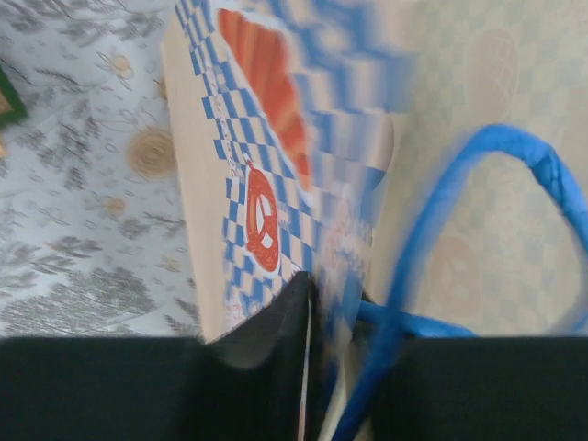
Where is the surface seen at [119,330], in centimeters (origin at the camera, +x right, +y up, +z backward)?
(-14.7, -9.4, -34.8)

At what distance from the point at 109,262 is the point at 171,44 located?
179mm

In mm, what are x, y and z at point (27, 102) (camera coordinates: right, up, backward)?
(-193, 86, -305)

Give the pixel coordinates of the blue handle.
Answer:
(547, 163)

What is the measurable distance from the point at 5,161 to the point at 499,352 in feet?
1.186

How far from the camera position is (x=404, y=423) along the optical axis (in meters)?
0.042

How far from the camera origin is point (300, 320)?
0.333 ft

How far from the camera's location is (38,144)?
0.311 m

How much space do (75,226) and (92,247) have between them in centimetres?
2.0

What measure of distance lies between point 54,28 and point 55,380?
0.343 meters

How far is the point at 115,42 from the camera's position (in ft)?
1.022

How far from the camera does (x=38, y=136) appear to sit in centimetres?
31.0

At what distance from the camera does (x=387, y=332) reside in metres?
0.084

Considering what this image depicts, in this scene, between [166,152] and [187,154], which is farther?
[166,152]

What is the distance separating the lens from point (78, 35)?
1.002 ft

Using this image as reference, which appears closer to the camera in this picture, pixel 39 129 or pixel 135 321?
pixel 39 129

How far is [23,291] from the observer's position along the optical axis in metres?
0.325

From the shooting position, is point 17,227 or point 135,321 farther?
point 135,321
